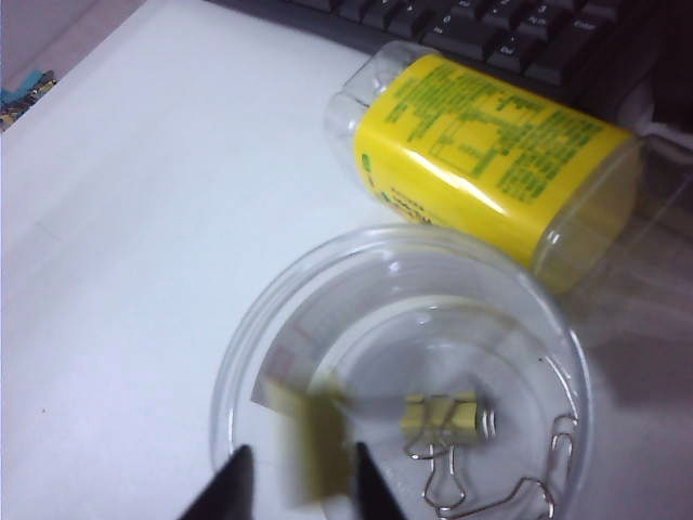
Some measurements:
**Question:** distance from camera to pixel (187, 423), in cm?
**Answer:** 21.9cm

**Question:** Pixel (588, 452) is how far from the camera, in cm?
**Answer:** 15.8cm

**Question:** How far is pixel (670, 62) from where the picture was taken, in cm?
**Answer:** 18.6cm

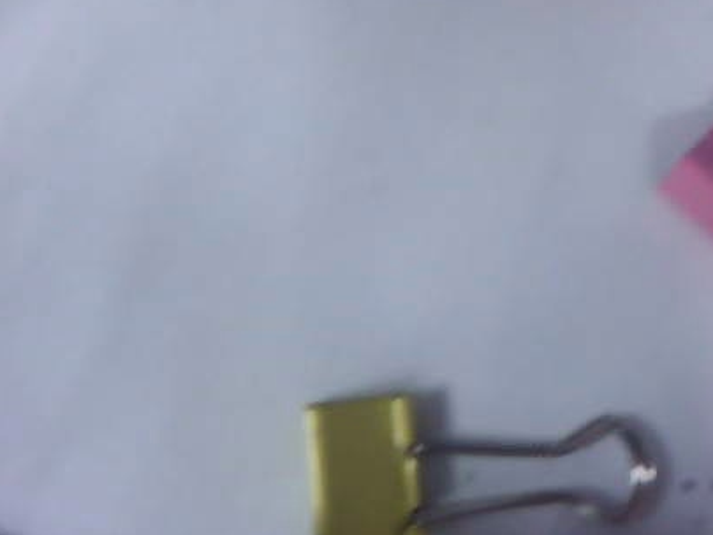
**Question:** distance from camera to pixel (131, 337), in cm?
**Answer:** 13.4cm

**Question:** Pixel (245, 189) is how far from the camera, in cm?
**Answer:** 13.2cm

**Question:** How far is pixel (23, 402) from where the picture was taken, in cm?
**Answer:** 13.7cm

